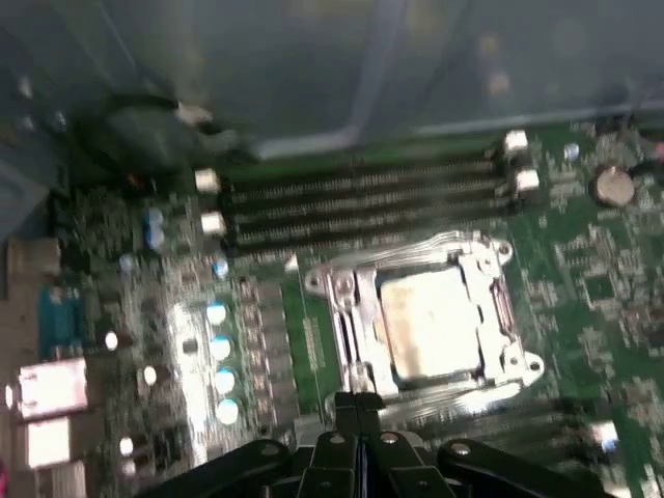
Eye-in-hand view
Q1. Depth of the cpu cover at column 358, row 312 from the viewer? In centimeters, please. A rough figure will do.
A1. 18 cm

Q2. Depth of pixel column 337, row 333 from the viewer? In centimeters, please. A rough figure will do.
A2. 18 cm

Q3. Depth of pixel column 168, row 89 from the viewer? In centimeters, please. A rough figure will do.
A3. 15 cm

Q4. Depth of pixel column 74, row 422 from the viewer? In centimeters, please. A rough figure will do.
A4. 15 cm

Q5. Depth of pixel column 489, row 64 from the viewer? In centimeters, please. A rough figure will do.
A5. 16 cm

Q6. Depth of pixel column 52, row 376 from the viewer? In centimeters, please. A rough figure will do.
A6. 15 cm

